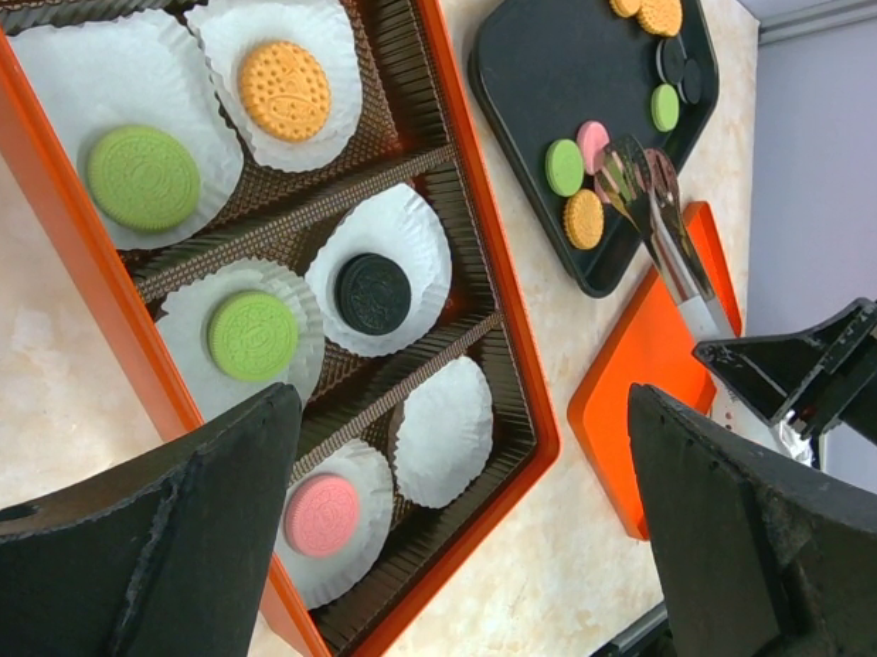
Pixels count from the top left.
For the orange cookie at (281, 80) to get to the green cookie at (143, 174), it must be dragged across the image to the left.
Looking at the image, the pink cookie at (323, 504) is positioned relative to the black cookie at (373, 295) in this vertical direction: down.
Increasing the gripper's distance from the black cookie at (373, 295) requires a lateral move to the right.
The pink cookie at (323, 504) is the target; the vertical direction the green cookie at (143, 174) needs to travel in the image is down.
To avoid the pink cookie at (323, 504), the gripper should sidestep right.
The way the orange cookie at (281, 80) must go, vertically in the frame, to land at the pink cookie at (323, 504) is down.
